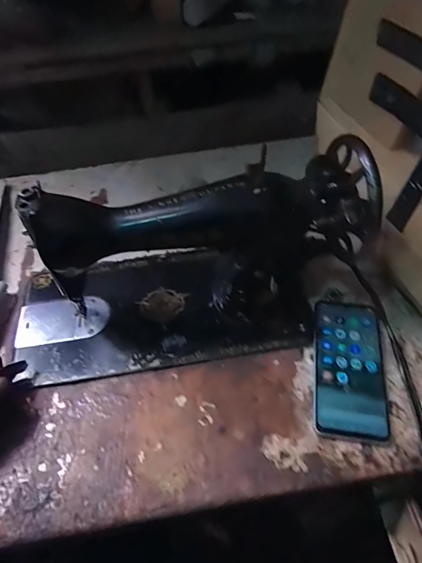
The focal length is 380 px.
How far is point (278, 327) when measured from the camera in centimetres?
48.4

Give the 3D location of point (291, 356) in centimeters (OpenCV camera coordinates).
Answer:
(9.7, 8.9, 46.1)

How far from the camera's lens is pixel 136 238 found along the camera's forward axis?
390 millimetres

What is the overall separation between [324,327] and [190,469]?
0.224 metres

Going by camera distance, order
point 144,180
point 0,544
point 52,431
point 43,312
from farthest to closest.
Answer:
point 144,180 → point 43,312 → point 52,431 → point 0,544

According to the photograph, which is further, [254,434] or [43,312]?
[43,312]

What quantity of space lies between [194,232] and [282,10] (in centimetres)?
58.7

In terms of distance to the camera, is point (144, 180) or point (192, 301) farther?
point (144, 180)

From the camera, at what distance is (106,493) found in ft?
1.238

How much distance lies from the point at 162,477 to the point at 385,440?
8.97 inches

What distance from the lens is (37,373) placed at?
0.459 metres

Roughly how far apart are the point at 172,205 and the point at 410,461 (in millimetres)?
348

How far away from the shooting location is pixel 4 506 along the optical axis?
14.71 inches

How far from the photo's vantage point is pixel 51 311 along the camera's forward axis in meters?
0.507

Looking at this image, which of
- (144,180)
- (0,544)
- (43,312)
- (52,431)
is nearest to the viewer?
(0,544)

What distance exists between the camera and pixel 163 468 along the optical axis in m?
0.390

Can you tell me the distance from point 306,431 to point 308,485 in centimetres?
5.0

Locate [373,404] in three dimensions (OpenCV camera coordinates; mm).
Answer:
(172, 130, 407)

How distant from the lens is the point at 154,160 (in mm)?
716

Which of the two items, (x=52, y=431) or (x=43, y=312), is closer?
(x=52, y=431)

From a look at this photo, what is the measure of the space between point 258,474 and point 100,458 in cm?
16.1

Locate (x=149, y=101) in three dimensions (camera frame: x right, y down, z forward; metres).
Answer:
(-0.121, -0.352, 0.745)

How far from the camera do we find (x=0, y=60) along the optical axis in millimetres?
622
